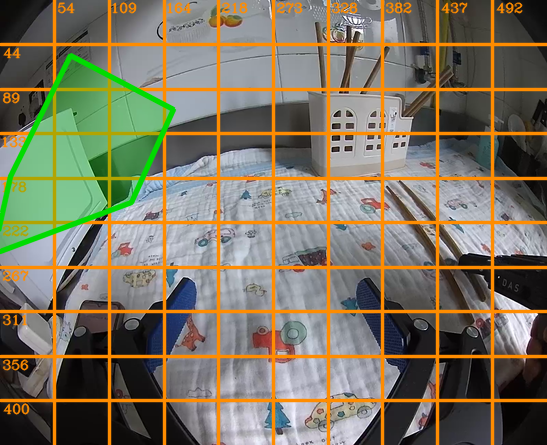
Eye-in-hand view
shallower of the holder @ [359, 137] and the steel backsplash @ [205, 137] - the holder
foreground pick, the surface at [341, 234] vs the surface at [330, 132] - the surface at [341, 234]
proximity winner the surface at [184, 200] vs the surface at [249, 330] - the surface at [249, 330]
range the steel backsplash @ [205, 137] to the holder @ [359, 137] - 29.1 cm
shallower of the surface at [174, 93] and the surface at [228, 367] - the surface at [228, 367]
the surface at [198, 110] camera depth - 36.8 cm
